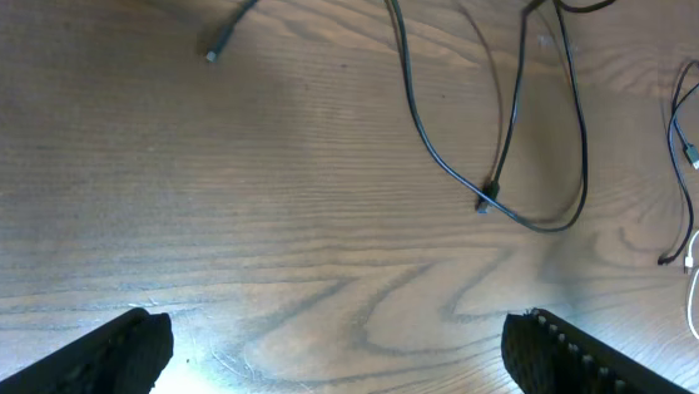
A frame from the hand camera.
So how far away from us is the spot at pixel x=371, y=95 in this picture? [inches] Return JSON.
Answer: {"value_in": 13.0}
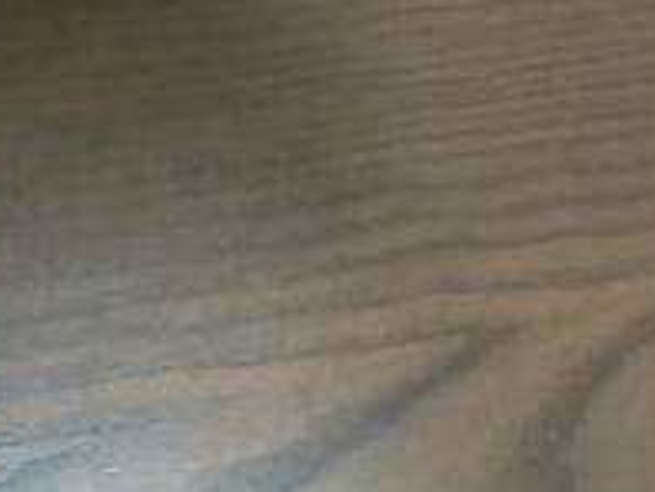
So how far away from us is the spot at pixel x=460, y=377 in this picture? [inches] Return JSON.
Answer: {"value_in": 10.9}
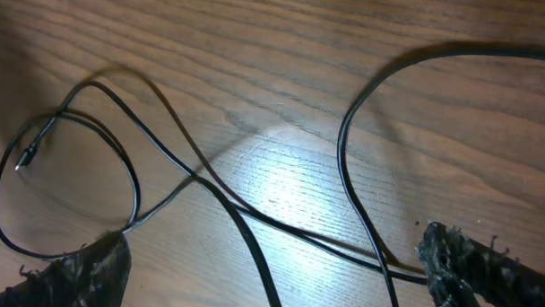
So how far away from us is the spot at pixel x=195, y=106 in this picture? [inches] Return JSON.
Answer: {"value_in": 8.9}
